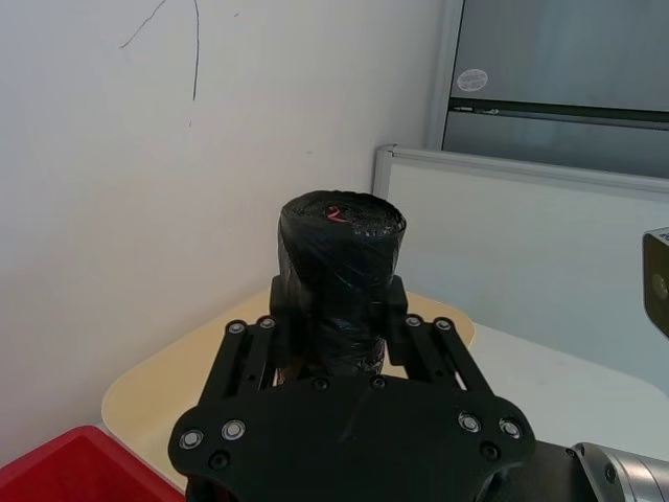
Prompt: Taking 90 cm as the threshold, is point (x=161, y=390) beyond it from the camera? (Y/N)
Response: N.

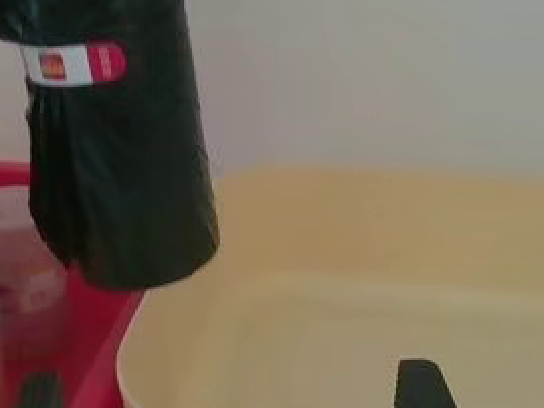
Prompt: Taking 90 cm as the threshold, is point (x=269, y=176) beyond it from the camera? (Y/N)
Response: N.

